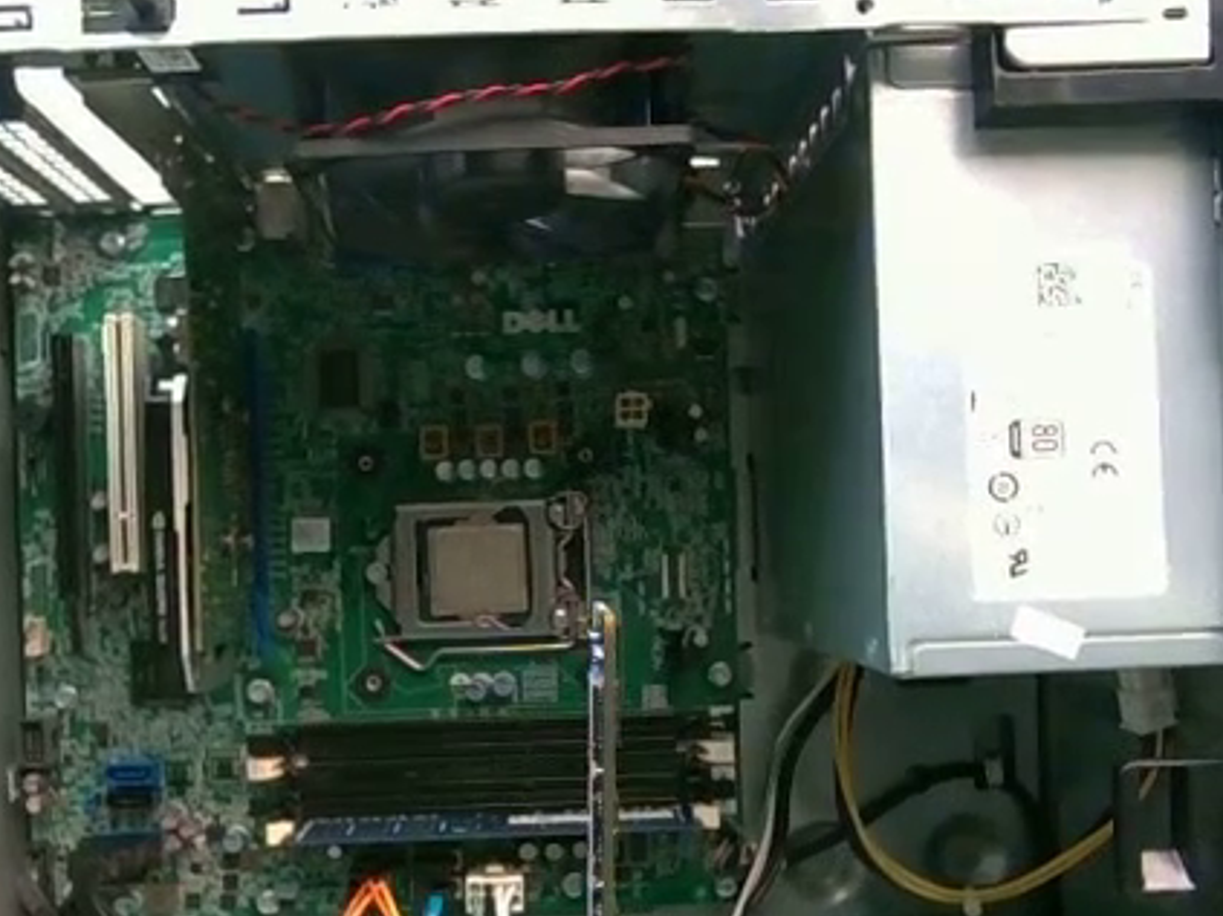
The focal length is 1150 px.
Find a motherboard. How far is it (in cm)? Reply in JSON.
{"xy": [339, 504], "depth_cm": 39.1}
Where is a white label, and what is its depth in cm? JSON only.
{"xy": [1065, 460], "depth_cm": 25.1}
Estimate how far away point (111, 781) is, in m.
0.382
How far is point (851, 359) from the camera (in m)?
0.274
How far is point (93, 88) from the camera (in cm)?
28.4
